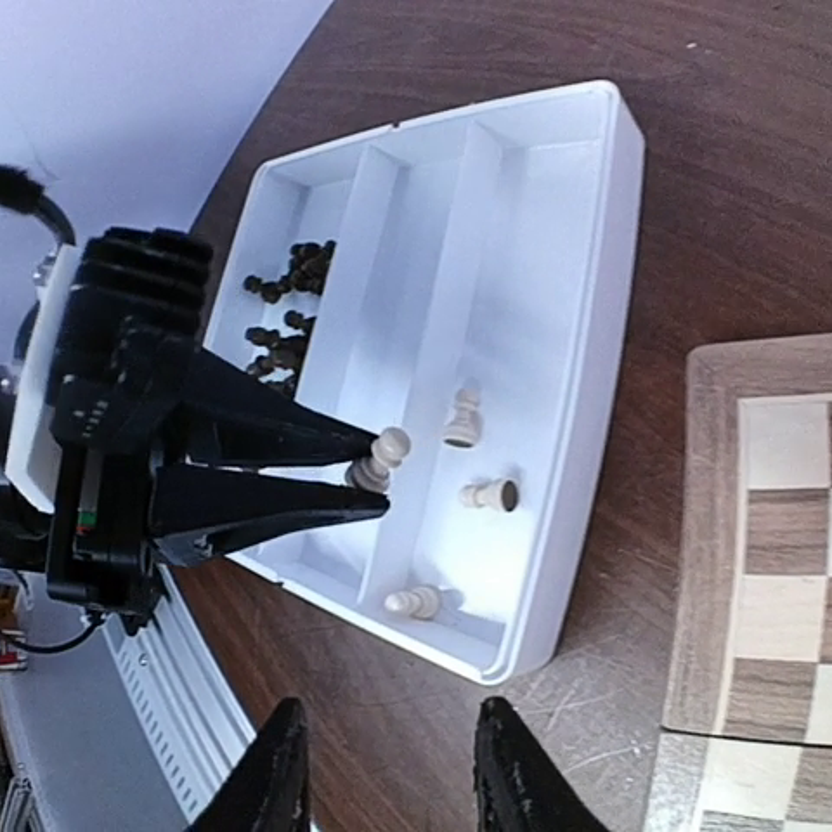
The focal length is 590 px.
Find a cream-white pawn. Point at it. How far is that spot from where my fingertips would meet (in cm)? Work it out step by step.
Where the fingertips would meet: at (392, 726), depth ~ 9.2 cm
Cream-white pawn: at (500, 494), depth ~ 25.7 cm
Forward = object depth - fingertip depth = 25.7 - 9.2 = 16.5 cm
Right of the fingertips ~ 5.0 cm
Down from the fingertips ~ -1.7 cm
Total distance = sqrt(forward**2 + right**2 + down**2) = sqrt(16.5**2 + 5.0**2 + (-1.7)**2) = 17.3 cm
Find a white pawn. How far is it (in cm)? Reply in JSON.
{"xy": [418, 602], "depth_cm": 26.7}
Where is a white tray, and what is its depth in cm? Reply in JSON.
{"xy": [481, 221], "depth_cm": 30.0}
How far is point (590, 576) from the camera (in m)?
0.233
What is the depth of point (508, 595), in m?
0.253
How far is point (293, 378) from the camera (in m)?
0.360
